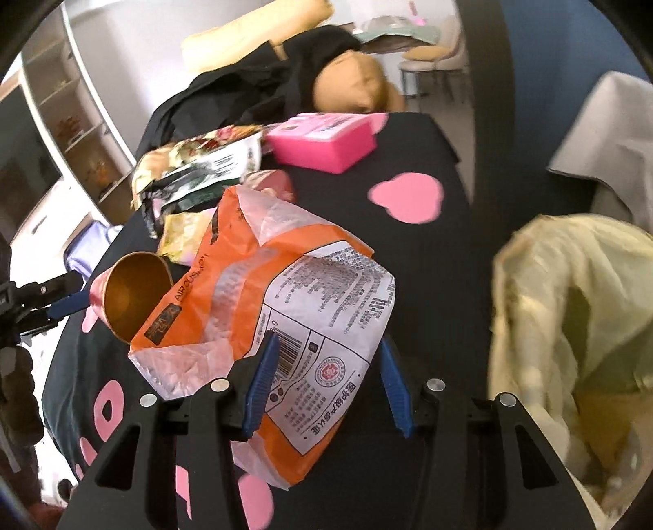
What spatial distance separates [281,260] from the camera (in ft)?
0.415

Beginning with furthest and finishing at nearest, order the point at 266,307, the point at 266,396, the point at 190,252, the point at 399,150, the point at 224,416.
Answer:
1. the point at 399,150
2. the point at 190,252
3. the point at 266,307
4. the point at 266,396
5. the point at 224,416

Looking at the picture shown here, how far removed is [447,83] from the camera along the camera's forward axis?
172.1 centimetres

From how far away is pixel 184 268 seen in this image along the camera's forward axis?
0.214 metres

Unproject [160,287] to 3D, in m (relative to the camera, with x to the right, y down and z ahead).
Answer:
(-0.129, 0.010, 0.164)

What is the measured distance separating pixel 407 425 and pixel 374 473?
0.163 ft

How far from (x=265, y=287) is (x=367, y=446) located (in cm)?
9.1

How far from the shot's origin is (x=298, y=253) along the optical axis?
0.415ft

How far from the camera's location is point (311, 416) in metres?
0.097

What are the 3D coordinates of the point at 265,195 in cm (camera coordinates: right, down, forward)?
(-3.9, -5.0, 15.0)

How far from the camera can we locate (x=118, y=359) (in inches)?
6.47

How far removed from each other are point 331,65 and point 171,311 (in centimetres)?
51.5

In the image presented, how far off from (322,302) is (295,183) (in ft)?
0.593

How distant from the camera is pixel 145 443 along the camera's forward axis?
0.042m

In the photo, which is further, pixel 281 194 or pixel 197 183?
pixel 197 183

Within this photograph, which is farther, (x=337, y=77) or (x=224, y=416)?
(x=337, y=77)

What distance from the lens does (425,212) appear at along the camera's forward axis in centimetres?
18.0

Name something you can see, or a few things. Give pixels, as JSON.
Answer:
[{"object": "yellow trash bag", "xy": [571, 326]}]
